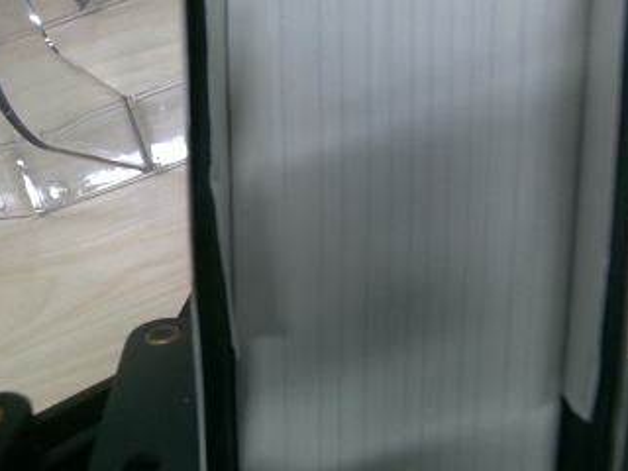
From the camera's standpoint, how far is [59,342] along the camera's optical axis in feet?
0.860

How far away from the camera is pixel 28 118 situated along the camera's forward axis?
0.810 feet

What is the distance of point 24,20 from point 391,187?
281 millimetres

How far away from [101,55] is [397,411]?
26.4 cm

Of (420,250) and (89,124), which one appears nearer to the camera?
(420,250)

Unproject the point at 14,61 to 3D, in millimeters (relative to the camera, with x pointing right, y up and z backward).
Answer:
(-174, 101, -243)

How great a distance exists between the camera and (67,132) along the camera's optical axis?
24.9 centimetres

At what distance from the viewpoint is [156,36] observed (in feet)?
0.807

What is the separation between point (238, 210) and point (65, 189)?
0.792ft

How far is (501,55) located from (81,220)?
0.260 meters

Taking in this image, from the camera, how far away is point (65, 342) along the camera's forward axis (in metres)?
0.262

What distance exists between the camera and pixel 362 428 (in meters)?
0.061

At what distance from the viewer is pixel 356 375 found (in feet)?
0.197

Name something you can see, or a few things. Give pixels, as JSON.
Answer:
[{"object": "clear stand", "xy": [36, 118]}]

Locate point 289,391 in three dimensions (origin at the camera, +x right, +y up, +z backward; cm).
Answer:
(-0.3, -2.2, -6.0)

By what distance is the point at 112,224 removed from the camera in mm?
256

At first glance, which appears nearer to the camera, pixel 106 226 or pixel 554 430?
pixel 554 430
